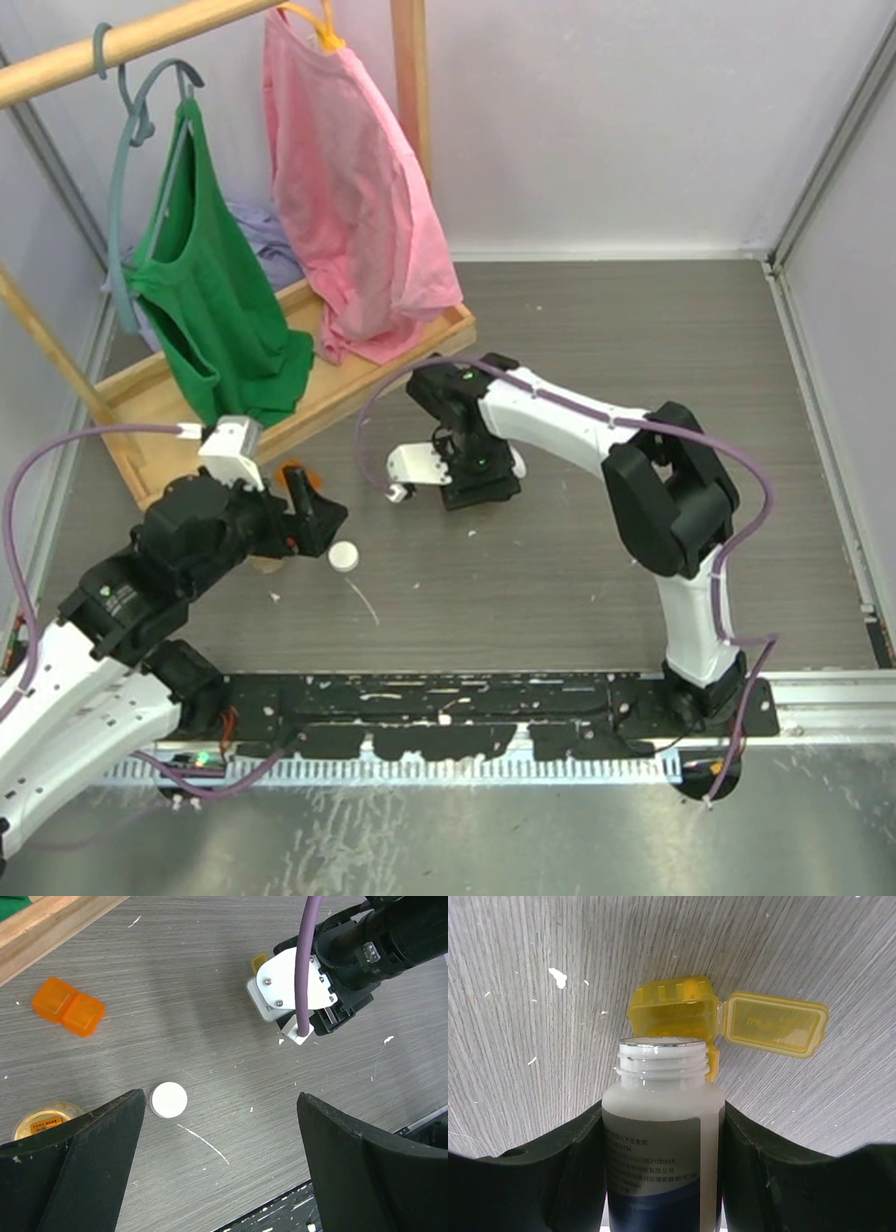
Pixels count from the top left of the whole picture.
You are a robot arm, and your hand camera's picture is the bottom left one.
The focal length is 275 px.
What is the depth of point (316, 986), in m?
0.24
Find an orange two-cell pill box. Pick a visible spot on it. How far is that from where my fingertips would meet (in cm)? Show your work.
Where the fingertips would meet: at (219, 1096), depth ≈ 14.9 cm
Orange two-cell pill box: at (68, 1008), depth ≈ 26.2 cm
Ahead = object depth − fingertip depth = 26.2 − 14.9 = 11.3 cm
Right of the fingertips ≈ -14.7 cm
Down from the fingertips ≈ -7.1 cm
Distance = √(ahead² + right² + down²) = √(11.3² + (-14.7)² + (-7.1)²) = 19.9 cm
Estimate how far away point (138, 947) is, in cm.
32.4
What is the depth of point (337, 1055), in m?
0.43
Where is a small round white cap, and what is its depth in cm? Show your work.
Pixel: (169, 1100)
Edge pixels: (150, 1100), (187, 1100)
Span in pixels = 187 − 150 = 37 px
Physical span ≈ 4.0 cm
Depth = focal length × physical span ÷ span in pixels = 275 × 4.0 ÷ 37 = 29.7 cm
